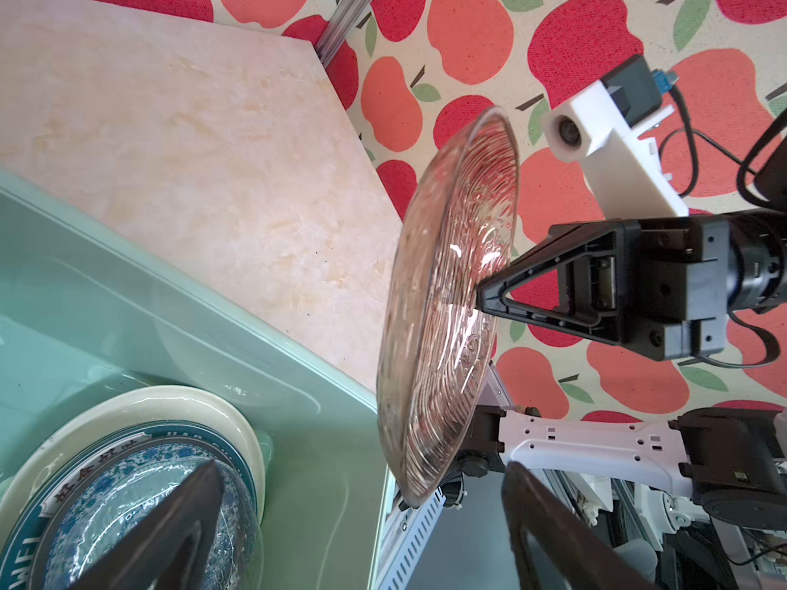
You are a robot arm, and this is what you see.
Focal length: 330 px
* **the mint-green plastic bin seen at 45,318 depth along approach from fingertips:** 7.2 in
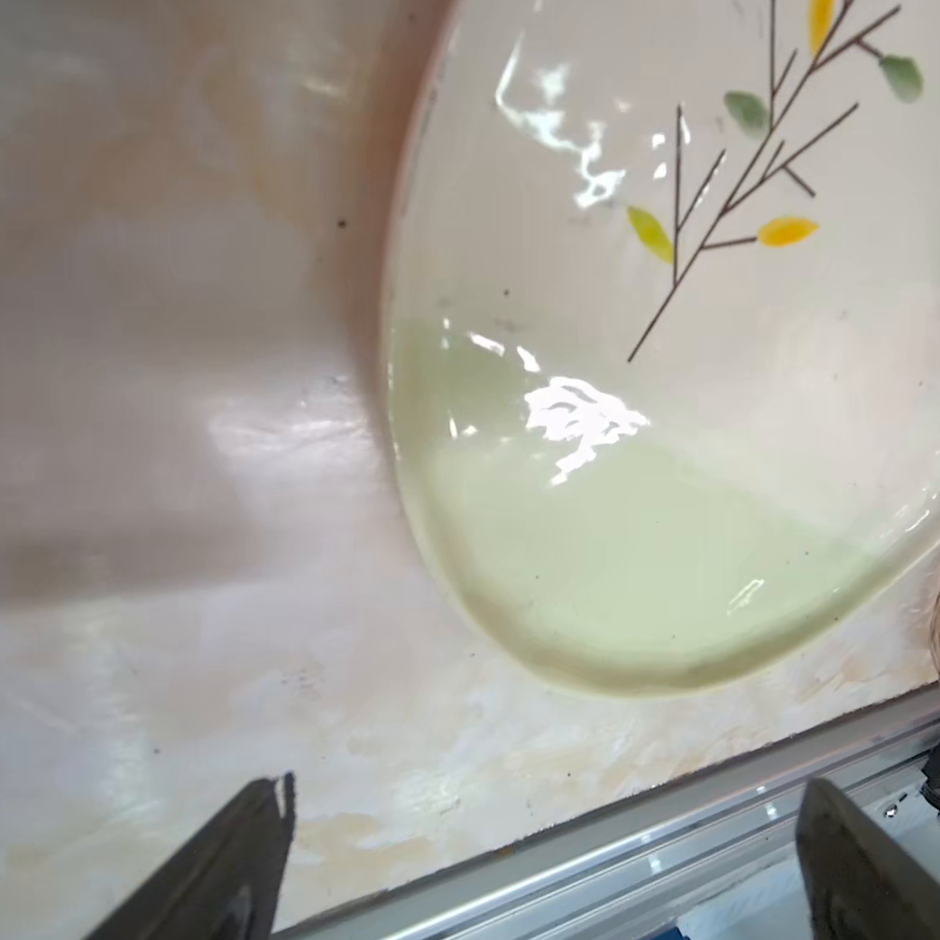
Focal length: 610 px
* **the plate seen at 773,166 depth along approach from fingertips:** 2.8 in
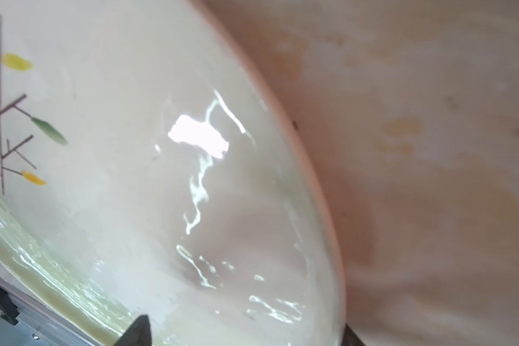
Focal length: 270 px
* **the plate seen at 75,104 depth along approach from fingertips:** 0.4 in
